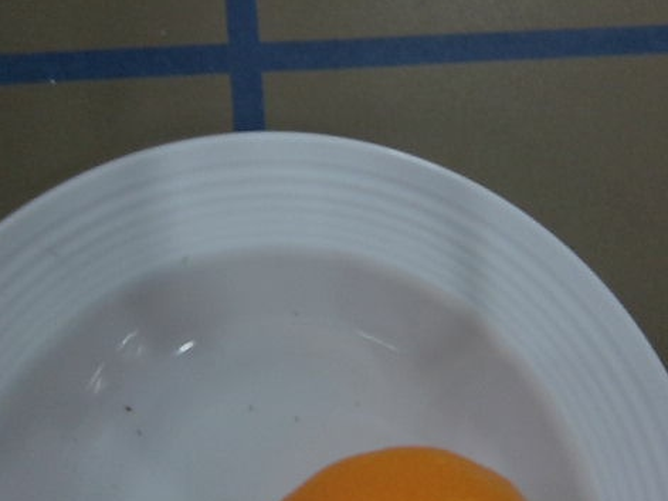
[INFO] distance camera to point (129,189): 17.0 cm.
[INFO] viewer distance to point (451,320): 17.6 cm.
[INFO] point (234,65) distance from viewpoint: 21.0 cm.
